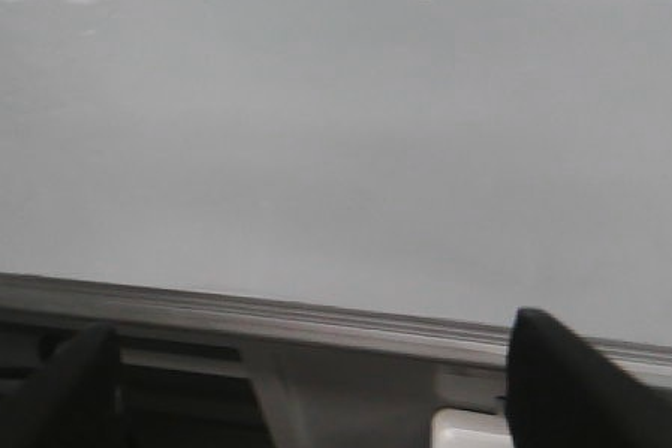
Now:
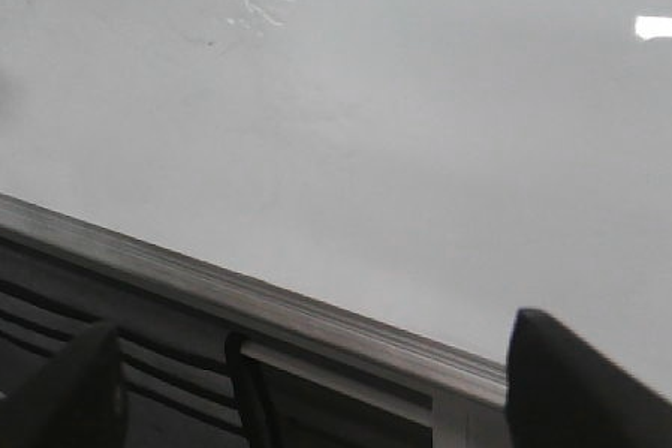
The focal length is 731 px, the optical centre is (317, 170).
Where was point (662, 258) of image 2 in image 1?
[380, 172]
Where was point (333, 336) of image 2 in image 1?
[117, 312]
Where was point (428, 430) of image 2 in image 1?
[245, 382]
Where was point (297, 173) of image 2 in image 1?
[48, 162]
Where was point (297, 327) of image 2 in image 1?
[81, 312]
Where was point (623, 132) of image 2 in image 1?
[325, 65]
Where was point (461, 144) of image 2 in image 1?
[193, 103]
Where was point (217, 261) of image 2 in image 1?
out of view
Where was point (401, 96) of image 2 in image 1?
[128, 67]
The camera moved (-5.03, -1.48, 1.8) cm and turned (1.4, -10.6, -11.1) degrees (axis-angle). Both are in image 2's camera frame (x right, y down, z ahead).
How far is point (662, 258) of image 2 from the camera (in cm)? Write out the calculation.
Same point in image 1: (380, 172)
Lens distortion: small
Corrected for the turn = (380, 172) rotated by (-1.4, 10.6, 11.1) degrees = (516, 216)
Parallax in x = 516 - 662 = -146 px
Pixels from centre = 516 - 317 = 199 px
Depth = (focal length * move right - pixels from centre * move ahead) / parallax = (731 * (-5.03) - 199 * 1.8) / (-146) = (-3676.93 - 358.2) / (-146) = -4035.13 / (-146) = 27.6 cm
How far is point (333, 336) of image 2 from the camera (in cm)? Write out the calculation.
Same point in image 1: (117, 312)
Lens distortion: small
Corrected for the turn = (117, 312) rotated by (-1.4, 10.6, 11.1) degrees = (231, 298)
Parallax in x = 231 - 333 = -102 px
Pixels from centre = 231 - 317 = -86 px
Depth = (focal length * move right - pixels from centre * move ahead) / parallax = (731 * (-5.03) - (-86) * 1.8) / (-102) = (-3676.93 - (-154.8)) / (-102) = -3522.13 / (-102) = 34.5 cm
